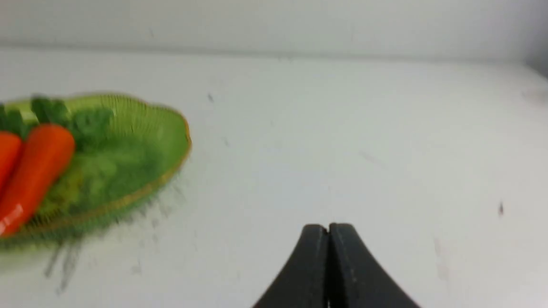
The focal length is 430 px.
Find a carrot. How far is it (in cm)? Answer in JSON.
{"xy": [35, 170], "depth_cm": 37.7}
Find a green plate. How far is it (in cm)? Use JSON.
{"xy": [157, 122], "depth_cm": 46.7}
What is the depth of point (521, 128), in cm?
56.1
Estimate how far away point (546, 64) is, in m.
0.840
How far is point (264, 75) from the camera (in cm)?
66.1
